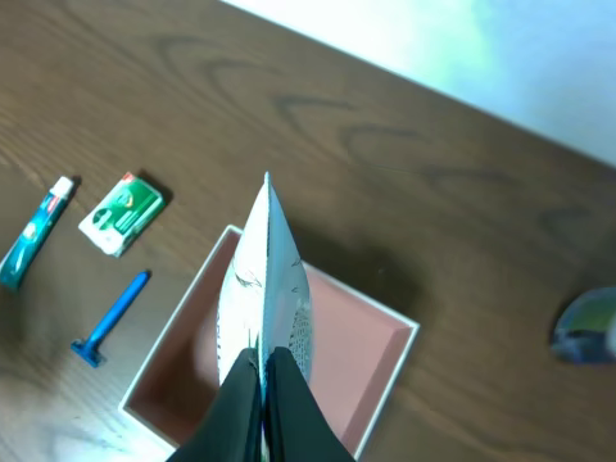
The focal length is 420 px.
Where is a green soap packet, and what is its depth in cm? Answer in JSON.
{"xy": [132, 203], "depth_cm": 48.0}
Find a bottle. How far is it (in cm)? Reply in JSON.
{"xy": [615, 327], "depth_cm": 33.2}
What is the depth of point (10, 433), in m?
0.449
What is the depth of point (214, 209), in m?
0.497
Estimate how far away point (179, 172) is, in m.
0.515
